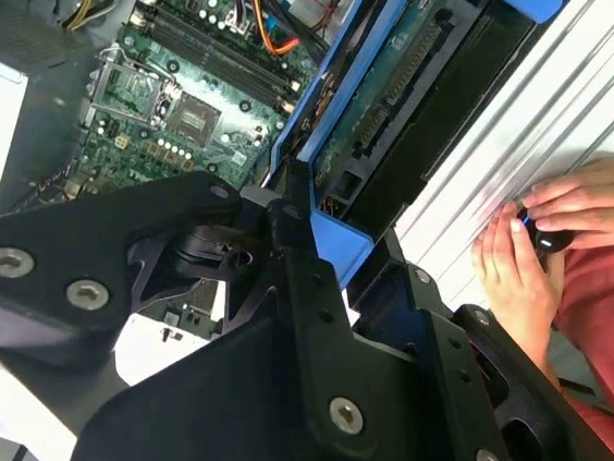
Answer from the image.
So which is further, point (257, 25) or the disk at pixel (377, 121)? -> point (257, 25)
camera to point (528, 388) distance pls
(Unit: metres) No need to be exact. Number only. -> 0.10
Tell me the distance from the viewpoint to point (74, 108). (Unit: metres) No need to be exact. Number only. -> 0.38
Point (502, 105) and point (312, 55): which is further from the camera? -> point (502, 105)
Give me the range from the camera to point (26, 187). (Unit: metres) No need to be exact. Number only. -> 0.36
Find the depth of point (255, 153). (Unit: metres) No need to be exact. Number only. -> 0.45
